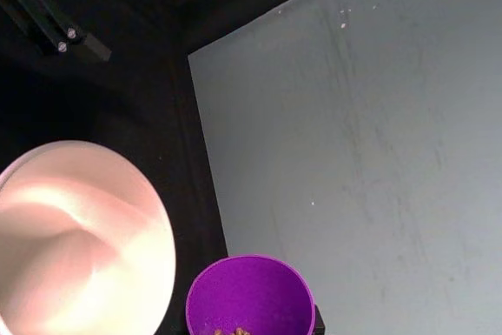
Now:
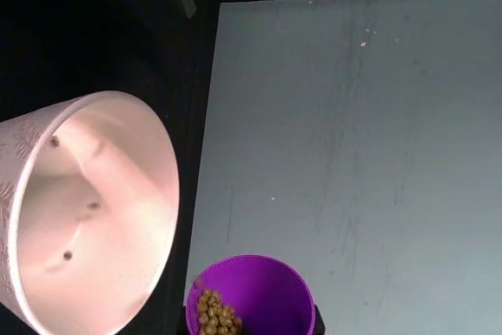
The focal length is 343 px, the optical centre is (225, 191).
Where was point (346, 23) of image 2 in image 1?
[319, 15]
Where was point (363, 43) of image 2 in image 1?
[343, 25]
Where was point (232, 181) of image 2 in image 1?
[267, 200]
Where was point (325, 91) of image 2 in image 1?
[324, 83]
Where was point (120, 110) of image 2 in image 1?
[76, 156]
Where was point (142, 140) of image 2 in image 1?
[115, 177]
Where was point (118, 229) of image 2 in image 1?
[126, 266]
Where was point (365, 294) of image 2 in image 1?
[446, 270]
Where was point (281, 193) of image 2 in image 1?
[319, 195]
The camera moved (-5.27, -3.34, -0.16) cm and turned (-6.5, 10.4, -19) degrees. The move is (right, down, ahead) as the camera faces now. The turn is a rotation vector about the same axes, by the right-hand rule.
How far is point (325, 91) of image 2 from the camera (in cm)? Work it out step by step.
Same point in image 1: (324, 83)
Lens distortion: small
With the camera's turn undone = (324, 83) rotated by (6.5, -10.4, 19) degrees = (298, 73)
Parallax in x = 298 - 325 = -27 px
Pixels from centre = 298 - 225 = 73 px
Depth = (focal length * move right - pixels from centre * move ahead) / parallax = (343 * (-5.27) - 73 * (-0.16)) / (-27) = (-1807.61 - (-11.68)) / (-27) = -1795.93 / (-27) = 66.5 cm
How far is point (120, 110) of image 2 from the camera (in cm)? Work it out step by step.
Same point in image 1: (76, 156)
Lens distortion: small
With the camera's turn undone = (76, 156) rotated by (6.5, -10.4, 19) degrees = (20, 47)
Parallax in x = 20 - 120 = -100 px
Pixels from centre = 20 - 225 = -205 px
Depth = (focal length * move right - pixels from centre * move ahead) / parallax = (343 * (-5.27) - (-205) * (-0.16)) / (-100) = (-1807.61 - 32.8) / (-100) = -1840.41 / (-100) = 18.4 cm
